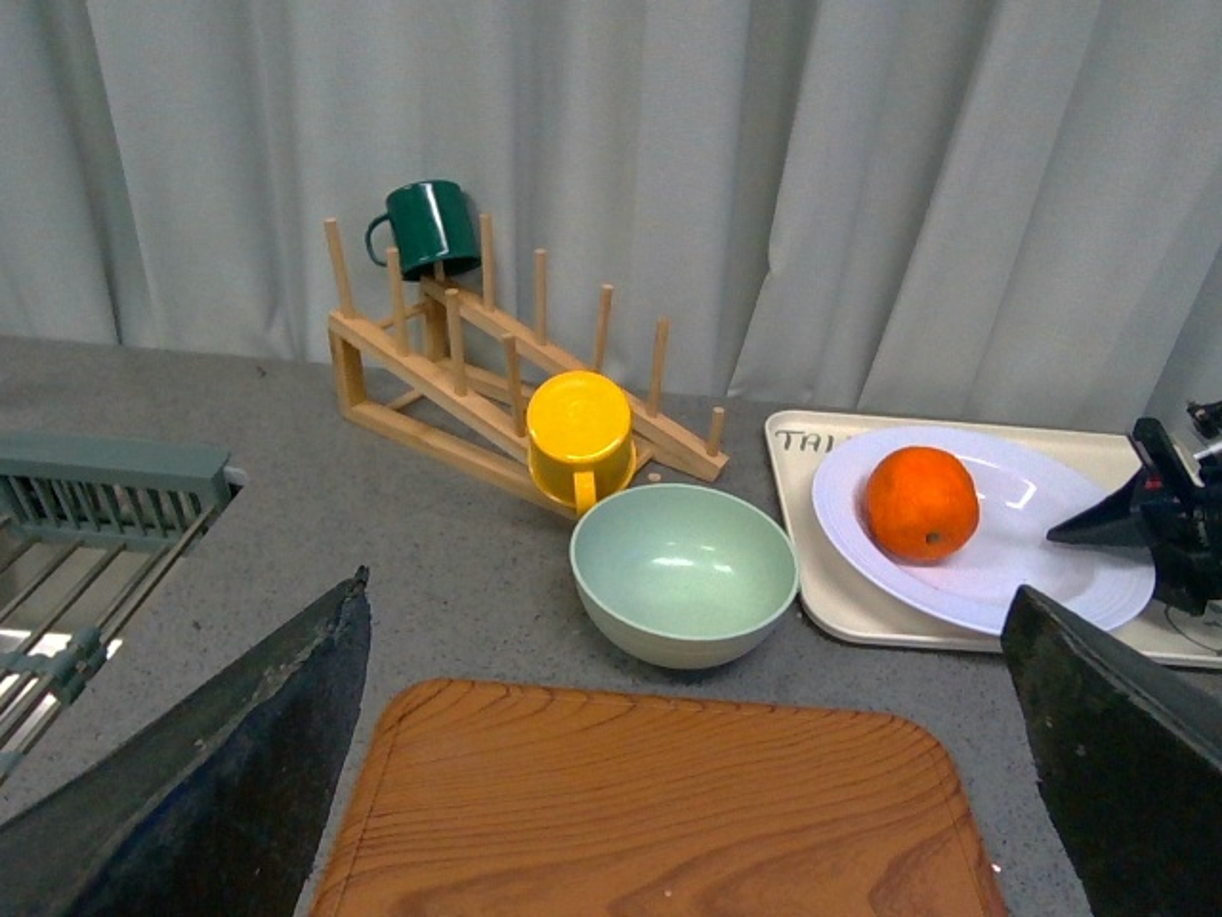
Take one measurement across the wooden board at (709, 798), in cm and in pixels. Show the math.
True size ≈ 30.9 cm
Edges: (352, 798), (965, 798)
Size in pixels = 965 - 352 = 613 px
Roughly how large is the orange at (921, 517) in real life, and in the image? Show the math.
True size ≈ 8.2 cm
Edges: (921, 446), (921, 560)
Size in pixels = 560 - 446 = 114 px
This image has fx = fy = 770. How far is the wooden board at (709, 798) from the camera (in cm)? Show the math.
Distance from the camera = focal length × true size / size in pixels = 770 × 30.9 / 613 = 38.8 cm
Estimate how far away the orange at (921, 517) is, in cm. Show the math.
Distance from the camera = focal length × true size / size in pixels = 770 × 8.2 / 114 = 55.4 cm
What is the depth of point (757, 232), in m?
0.663
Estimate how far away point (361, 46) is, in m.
0.601
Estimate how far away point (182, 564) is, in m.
0.515
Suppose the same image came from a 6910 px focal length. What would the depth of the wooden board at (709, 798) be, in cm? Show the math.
Distance from the camera = focal length × true size / size in pixels = 6910 × 30.9 / 613 = 348.3 cm
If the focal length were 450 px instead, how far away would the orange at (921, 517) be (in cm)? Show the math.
Distance from the camera = focal length × true size / size in pixels = 450 × 8.2 / 114 = 32.4 cm
